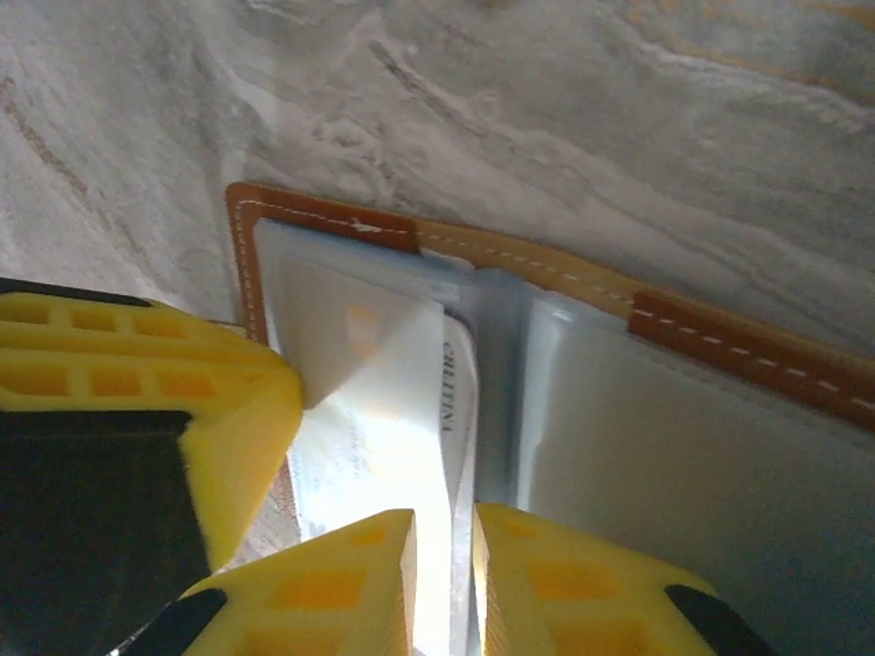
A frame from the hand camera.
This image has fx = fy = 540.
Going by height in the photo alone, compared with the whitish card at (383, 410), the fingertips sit lower.
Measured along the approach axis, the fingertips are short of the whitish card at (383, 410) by 2.3 centimetres.
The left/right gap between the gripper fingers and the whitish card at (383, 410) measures 1.2 centimetres to the left.
